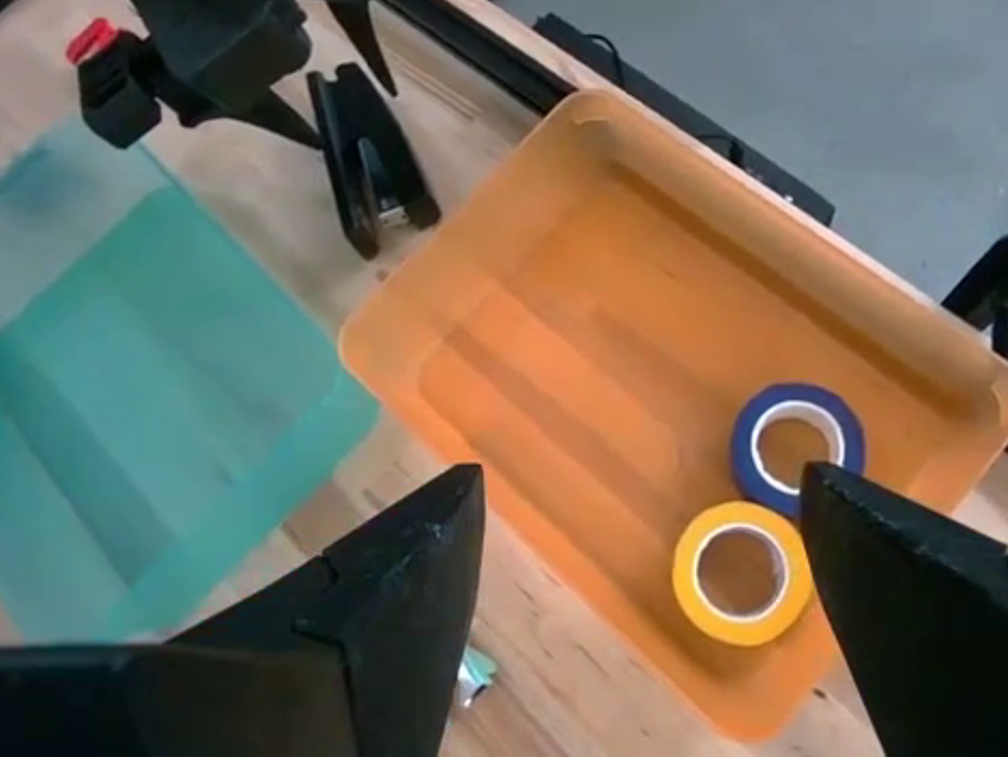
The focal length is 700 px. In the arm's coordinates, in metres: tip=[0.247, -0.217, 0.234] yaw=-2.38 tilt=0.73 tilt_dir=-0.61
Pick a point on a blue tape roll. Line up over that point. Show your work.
Blue tape roll: at (794, 439)
Where the gripper would land: (696, 579)
Error right in the picture ≈ 0.051 m
Error up in the picture ≈ 0.067 m
Picture right, in the arm's axes = (cos(yaw), sin(yaw)) = (cos(-2.38), sin(-2.38)) = (-0.724, -0.690)
Picture up, in the arm's axes = (-sin(yaw), cos(yaw)) = (0.690, -0.724)
Move = error right * picture right + error up * picture up = 0.051 * (-0.724, -0.690) + 0.067 * (0.690, -0.724) = (0.009, -0.084) m
Target = tip + move = (0.247, -0.217) + (0.009, -0.084) = (0.256, -0.301) m
Length of the move = sqrt(0.009^2 + (-0.084)^2) = 0.084 m
Lined up already (within 0.02 m)? 0.084 >= 0.02, so no
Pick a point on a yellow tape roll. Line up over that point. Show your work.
Yellow tape roll: at (740, 568)
Where the gripper would land: (696, 579)
Error right in the picture ≈ 0.020 m
Error up in the picture ≈ 0.005 m
Picture right, in the arm's axes = (cos(yaw), sin(yaw)) = (cos(-2.38), sin(-2.38)) = (-0.724, -0.690)
Picture up, in the arm's axes = (-sin(yaw), cos(yaw)) = (0.690, -0.724)
Move = error right * picture right + error up * picture up = 0.020 * (-0.724, -0.690) + 0.005 * (0.690, -0.724) = (-0.011, -0.017) m
Target = tip + move = (0.247, -0.217) + (-0.011, -0.017) = (0.236, -0.234) m
Length of the move = sqrt((-0.011)^2 + (-0.017)^2) = 0.02025 m
Lined up already (within 0.02 m)? 0.02025 >= 0.02, so no
